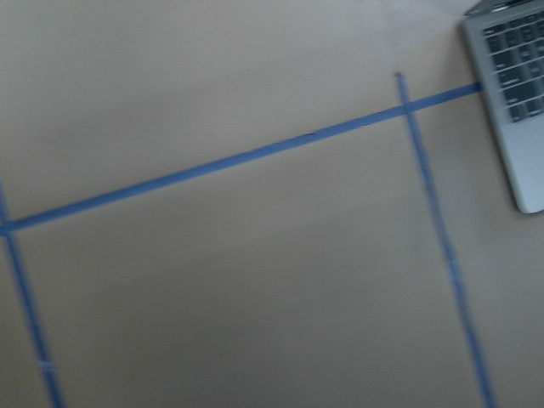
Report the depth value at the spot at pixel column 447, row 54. 41.0 centimeters
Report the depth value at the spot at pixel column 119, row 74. 38.2 centimeters
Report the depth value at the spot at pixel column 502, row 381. 40.6 centimeters
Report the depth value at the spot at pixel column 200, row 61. 38.9 centimeters
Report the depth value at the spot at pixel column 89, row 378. 37.2 centimeters
